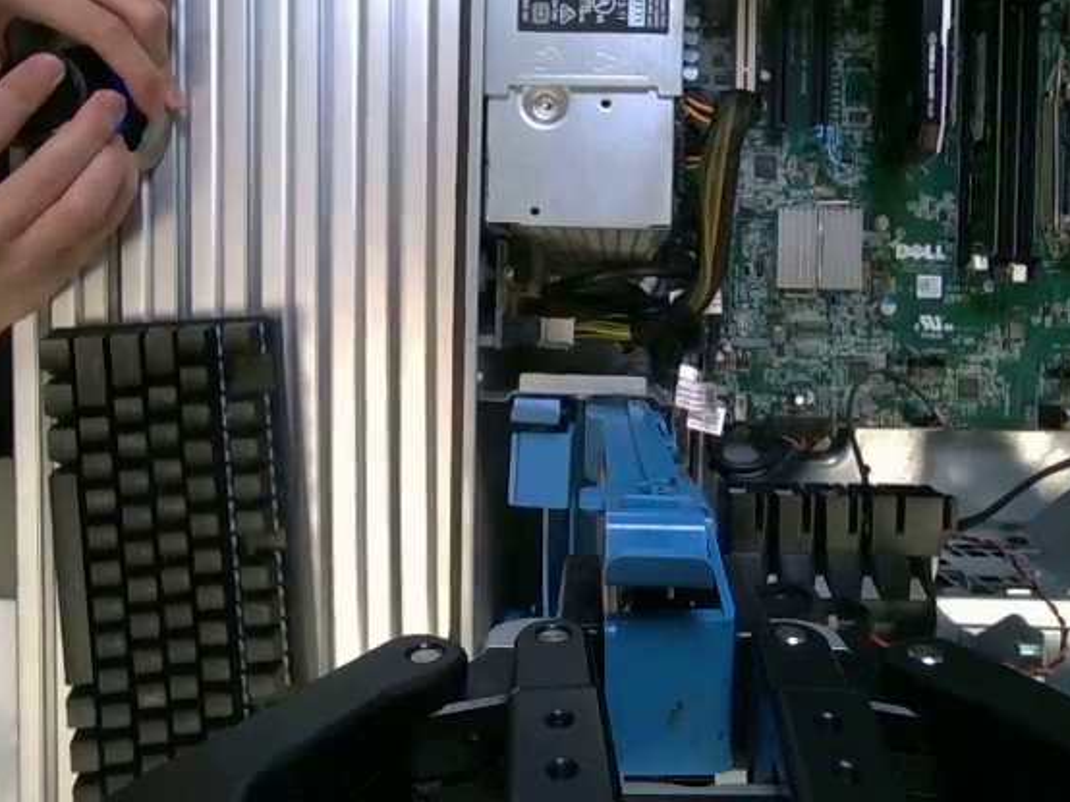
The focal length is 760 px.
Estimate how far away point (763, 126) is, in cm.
40.2
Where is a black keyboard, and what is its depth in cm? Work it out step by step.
Pixel: (165, 435)
Endpoints: (56, 565), (285, 550)
Size in pixels = sqrt((285 - 56)^2 + (565 - 550)^2) = 229 px
True size ≈ 11.9 cm
Depth = focal length * true size / size in pixels = 760 * 11.9 / 229 = 39.5 cm
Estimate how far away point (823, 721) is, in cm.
8.6
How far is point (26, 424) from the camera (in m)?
0.433
